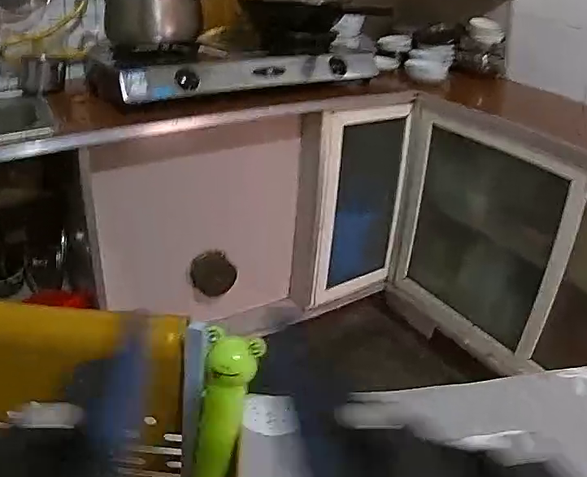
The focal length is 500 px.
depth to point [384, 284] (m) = 1.640
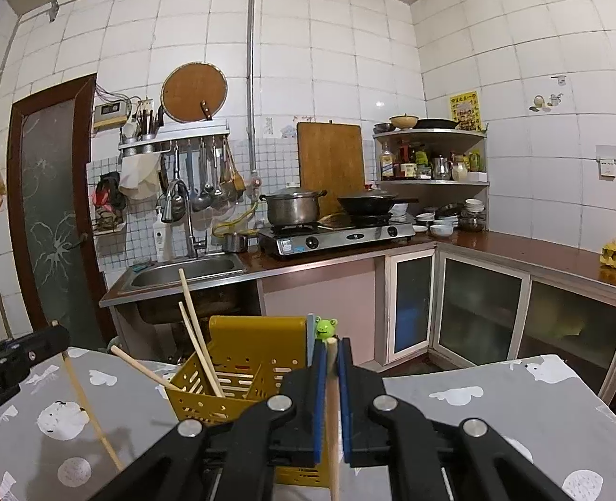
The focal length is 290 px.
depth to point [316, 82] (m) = 1.621
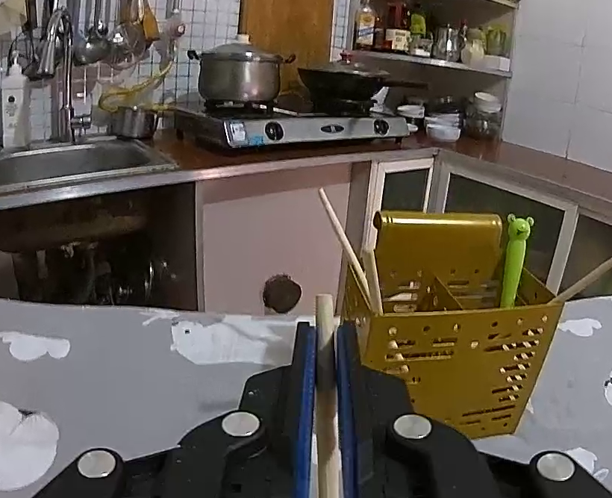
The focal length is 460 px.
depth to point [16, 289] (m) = 1.367
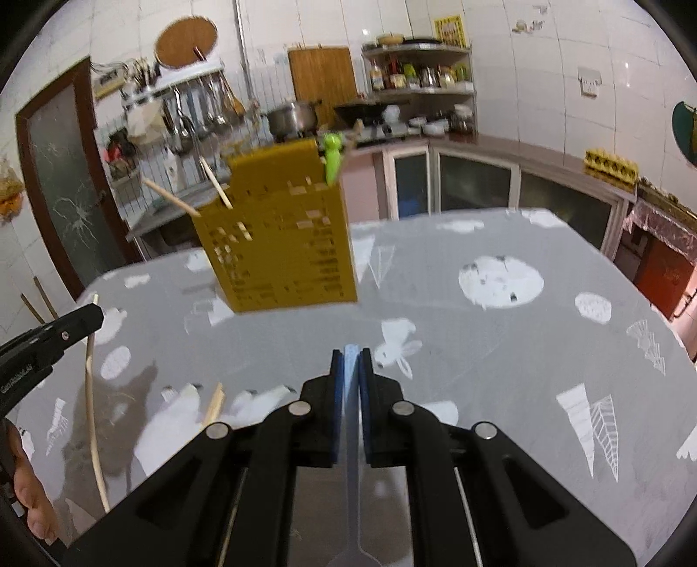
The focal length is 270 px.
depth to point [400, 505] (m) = 0.126
